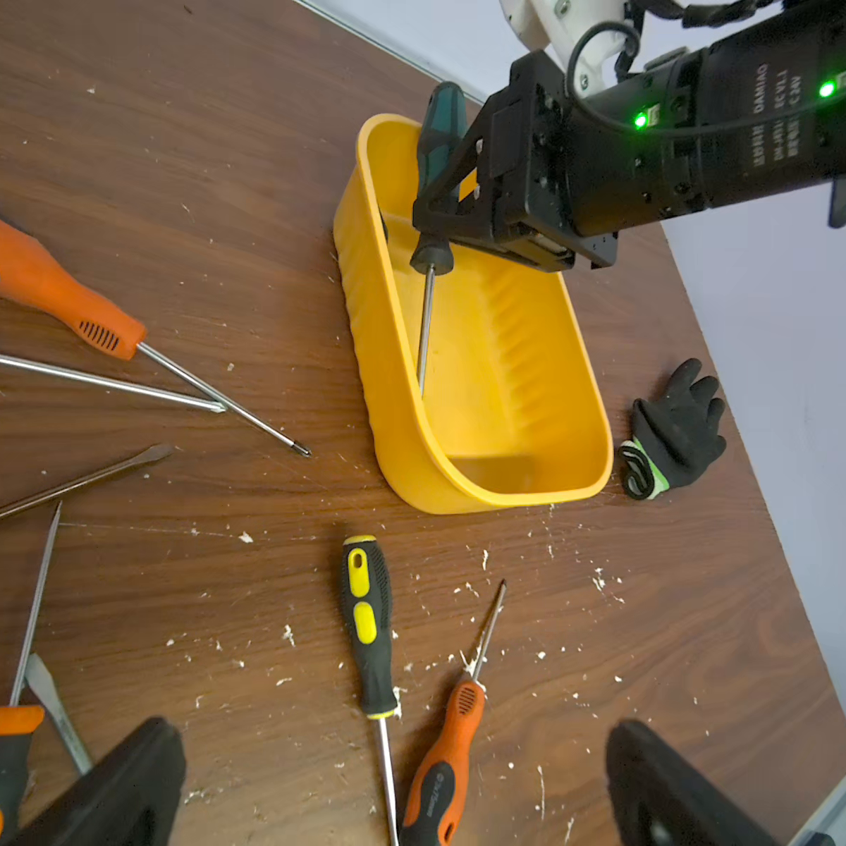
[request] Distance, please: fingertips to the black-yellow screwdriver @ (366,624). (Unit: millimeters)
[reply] 147
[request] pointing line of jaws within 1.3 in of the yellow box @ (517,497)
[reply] No
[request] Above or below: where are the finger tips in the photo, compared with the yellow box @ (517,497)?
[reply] Below
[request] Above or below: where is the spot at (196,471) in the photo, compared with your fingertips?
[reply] Above
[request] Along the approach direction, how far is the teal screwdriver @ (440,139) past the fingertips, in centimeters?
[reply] 28.4
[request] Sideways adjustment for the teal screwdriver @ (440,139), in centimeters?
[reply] right: 3.3
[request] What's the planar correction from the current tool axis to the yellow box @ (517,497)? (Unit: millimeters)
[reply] right: 70; down: 47
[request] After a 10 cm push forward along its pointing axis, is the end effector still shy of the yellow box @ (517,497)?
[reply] Yes
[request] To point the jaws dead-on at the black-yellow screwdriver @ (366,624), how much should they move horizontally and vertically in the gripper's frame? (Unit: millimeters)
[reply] left: 11; down: 90
